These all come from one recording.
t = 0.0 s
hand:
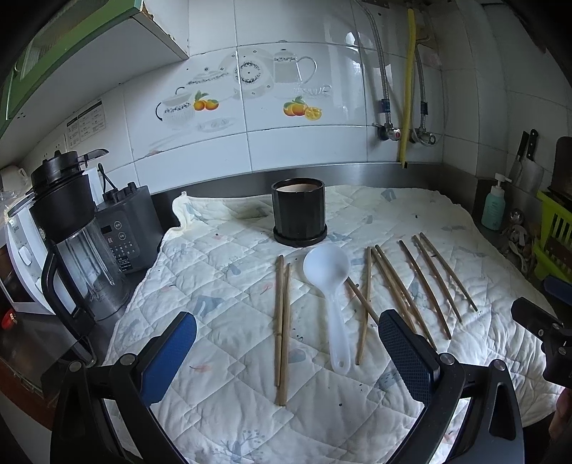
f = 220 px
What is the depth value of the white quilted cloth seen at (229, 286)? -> 34.5 cm
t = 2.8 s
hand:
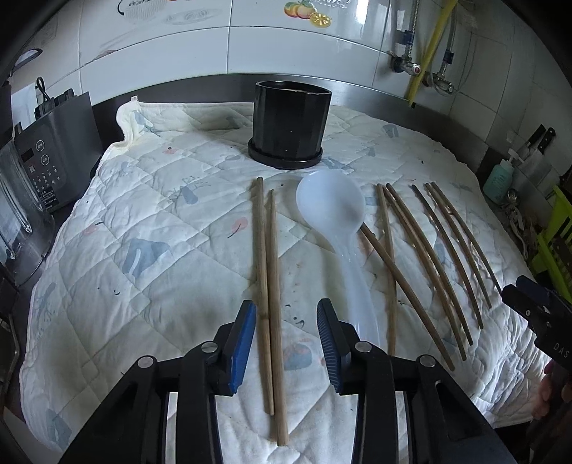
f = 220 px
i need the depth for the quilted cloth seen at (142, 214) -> 20.5 cm
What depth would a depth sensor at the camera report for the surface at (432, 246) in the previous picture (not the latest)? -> 36.8 cm
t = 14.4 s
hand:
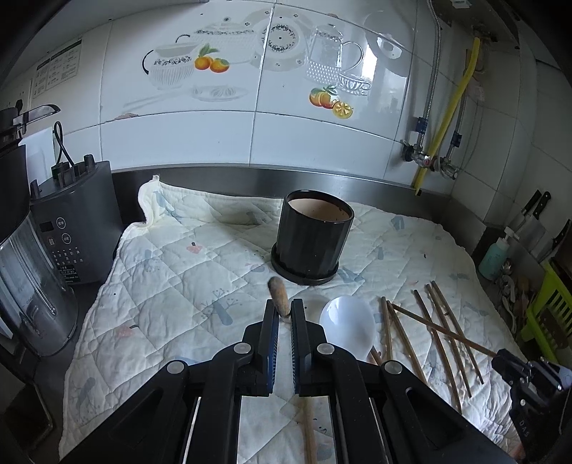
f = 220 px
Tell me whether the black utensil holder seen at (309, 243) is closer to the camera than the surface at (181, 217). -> yes
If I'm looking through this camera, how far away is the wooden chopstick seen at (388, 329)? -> 27.3 cm
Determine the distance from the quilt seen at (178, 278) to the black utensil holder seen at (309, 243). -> 19.6 cm
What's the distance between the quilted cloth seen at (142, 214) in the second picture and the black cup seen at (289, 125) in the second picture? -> 20.4 cm
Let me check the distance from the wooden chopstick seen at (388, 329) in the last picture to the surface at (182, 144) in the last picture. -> 47.5 cm
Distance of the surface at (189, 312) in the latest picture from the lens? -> 25.2 cm
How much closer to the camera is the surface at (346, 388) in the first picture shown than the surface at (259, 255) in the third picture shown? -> 17.9 cm
